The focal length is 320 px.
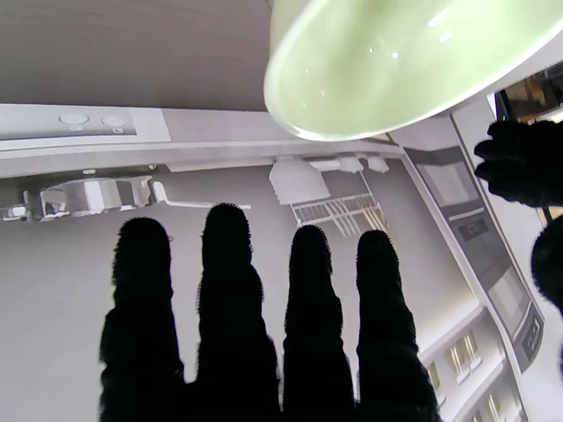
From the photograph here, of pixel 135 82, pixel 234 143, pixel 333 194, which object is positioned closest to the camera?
pixel 135 82

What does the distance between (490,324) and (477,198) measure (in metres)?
0.342

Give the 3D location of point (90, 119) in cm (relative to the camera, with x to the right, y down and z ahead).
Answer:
(-24.0, -11.5, 40.8)

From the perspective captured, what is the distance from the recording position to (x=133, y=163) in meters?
0.413

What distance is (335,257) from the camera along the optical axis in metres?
0.512

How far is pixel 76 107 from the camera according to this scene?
1.317 ft

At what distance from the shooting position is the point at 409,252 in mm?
626

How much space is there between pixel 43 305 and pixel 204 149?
0.269 metres

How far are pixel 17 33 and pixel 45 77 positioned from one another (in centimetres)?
6.3

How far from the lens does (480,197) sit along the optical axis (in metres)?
0.870

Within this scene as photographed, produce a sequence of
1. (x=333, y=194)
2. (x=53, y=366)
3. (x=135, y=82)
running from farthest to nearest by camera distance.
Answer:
(x=333, y=194)
(x=135, y=82)
(x=53, y=366)

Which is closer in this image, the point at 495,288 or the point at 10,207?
the point at 10,207

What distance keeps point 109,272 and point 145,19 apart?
0.260m

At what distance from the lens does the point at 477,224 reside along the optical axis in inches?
31.93

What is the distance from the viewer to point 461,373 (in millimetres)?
589

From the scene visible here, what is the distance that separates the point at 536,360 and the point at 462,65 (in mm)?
894

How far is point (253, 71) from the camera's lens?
0.429 m

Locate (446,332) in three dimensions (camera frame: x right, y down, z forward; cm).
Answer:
(31.5, 23.2, 60.3)

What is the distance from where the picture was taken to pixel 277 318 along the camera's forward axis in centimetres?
42.0

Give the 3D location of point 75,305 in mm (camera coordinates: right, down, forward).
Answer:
(-207, 96, 329)

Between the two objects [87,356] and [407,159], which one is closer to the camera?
[87,356]

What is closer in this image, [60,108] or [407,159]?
[60,108]

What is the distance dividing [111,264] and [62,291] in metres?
0.050
